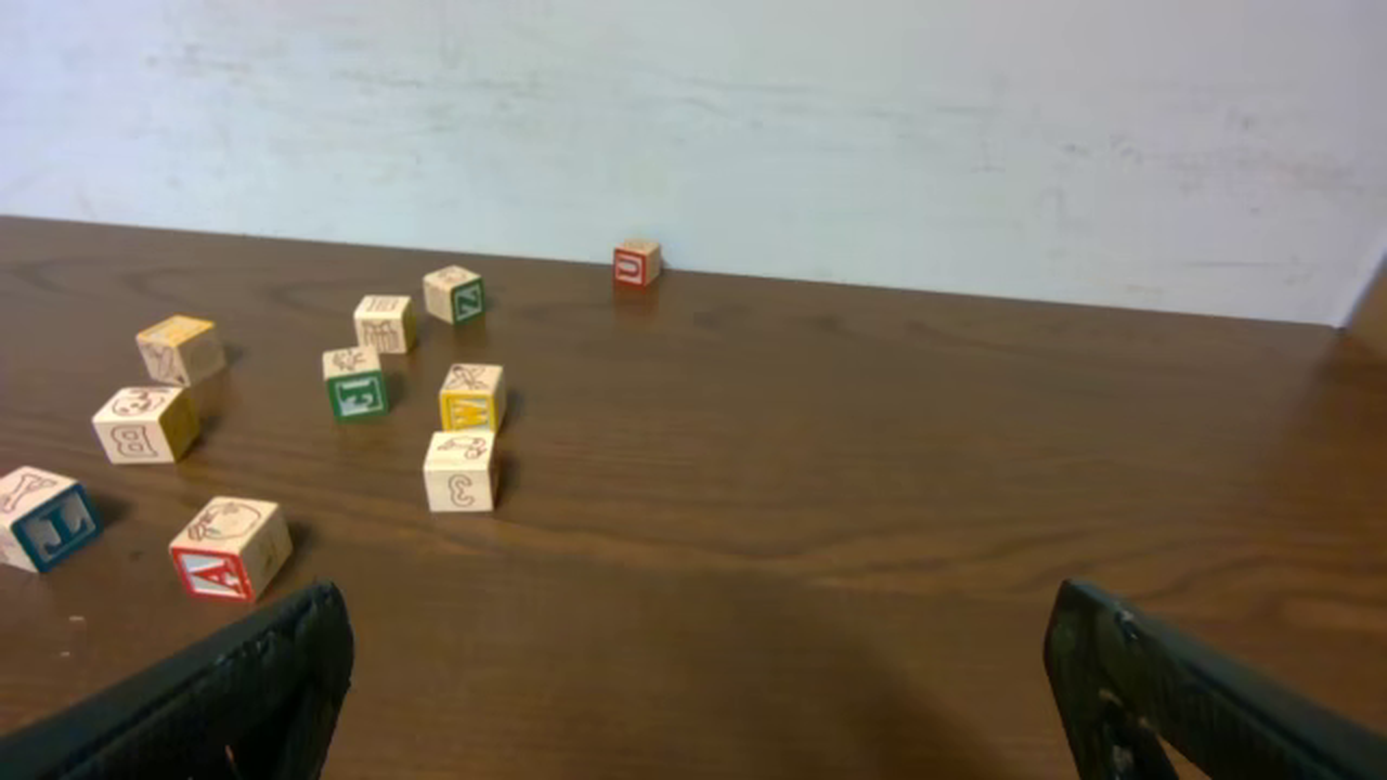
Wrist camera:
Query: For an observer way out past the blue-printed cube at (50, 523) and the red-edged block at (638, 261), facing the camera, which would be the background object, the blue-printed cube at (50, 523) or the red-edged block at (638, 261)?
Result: the blue-printed cube
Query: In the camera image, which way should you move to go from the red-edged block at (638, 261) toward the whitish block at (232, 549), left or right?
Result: left
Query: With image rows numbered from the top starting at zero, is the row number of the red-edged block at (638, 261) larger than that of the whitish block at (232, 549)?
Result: no
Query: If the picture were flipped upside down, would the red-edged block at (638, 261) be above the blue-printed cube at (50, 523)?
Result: no
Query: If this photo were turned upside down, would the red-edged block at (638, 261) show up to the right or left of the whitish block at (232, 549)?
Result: left
